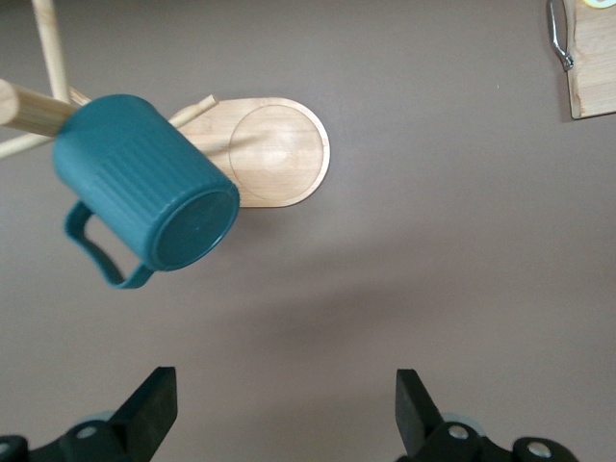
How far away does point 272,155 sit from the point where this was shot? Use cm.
47.1

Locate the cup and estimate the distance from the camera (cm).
145,188, 21.3 cm

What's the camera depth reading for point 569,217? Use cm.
48.3

